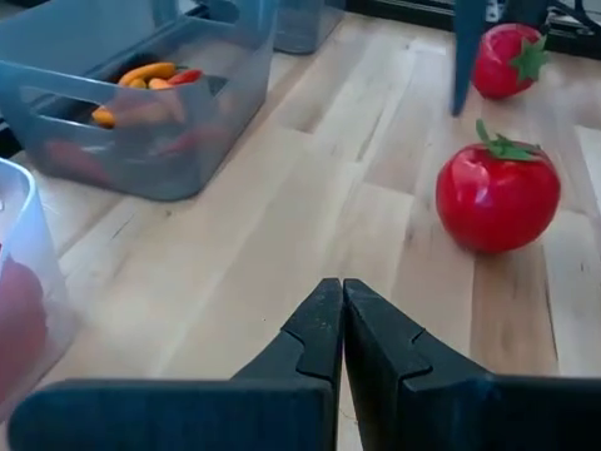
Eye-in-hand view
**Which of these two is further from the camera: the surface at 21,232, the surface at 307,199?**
The surface at 307,199.

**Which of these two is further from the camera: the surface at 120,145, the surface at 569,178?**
The surface at 569,178.

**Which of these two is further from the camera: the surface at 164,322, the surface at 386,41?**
The surface at 386,41.

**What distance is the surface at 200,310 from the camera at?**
207 mm.

